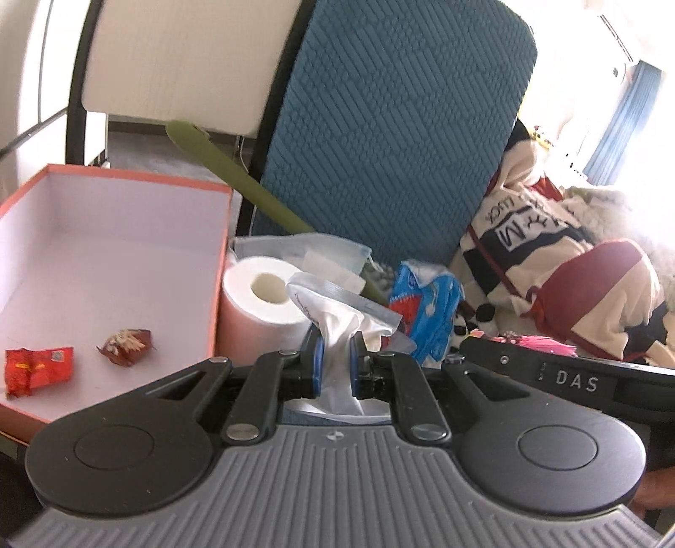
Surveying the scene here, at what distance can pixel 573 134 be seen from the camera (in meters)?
2.22

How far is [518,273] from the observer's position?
1.413 ft

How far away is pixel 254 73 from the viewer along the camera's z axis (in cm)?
34.8

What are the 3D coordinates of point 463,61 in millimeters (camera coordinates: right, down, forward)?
(180, -300, 368)

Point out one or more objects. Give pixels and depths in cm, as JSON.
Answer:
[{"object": "orange box", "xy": [126, 186], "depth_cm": 35.3}]

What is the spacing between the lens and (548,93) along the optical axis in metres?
1.98

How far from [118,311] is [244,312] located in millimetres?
191

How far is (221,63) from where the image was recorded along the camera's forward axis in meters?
0.33

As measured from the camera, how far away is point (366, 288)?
0.44 meters

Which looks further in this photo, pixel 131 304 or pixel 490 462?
pixel 131 304

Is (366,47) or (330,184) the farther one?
(330,184)

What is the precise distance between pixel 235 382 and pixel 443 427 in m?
0.06

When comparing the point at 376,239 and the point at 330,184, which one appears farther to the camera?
the point at 376,239

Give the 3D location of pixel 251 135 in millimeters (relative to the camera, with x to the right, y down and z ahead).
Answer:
(-118, -180, 396)

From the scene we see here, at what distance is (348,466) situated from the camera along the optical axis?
51mm

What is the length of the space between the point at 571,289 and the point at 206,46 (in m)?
0.59

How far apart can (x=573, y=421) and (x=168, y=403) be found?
97 millimetres

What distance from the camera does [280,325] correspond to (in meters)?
0.28
